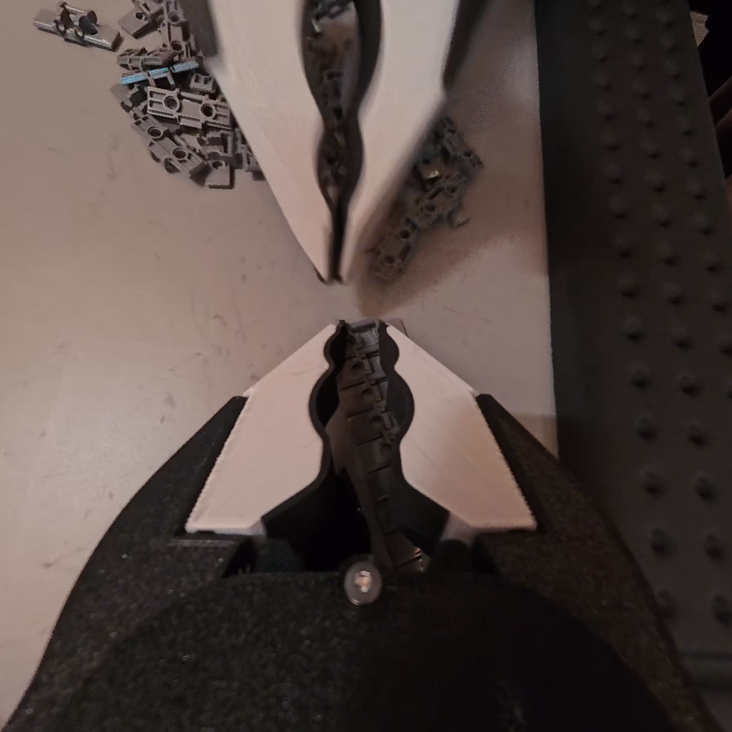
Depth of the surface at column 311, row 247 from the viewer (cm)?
11.4
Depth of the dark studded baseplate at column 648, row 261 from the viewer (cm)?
16.5
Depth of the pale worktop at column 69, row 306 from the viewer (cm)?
14.2
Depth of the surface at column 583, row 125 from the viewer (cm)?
18.5
